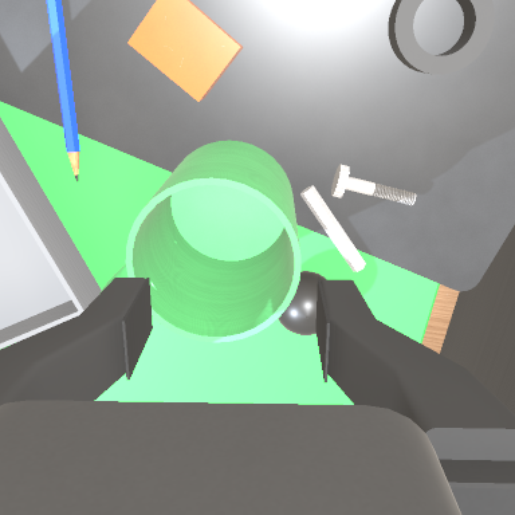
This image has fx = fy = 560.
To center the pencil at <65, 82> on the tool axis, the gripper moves 10.7 cm to the left and 5.3 cm up.
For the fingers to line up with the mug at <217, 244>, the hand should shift 2.3 cm to the left.
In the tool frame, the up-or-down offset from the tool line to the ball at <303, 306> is 7.2 cm down.
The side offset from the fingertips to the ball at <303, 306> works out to 3.0 cm to the right.
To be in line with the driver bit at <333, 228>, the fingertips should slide 4.8 cm to the right.
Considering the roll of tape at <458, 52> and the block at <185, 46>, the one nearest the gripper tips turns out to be the block.
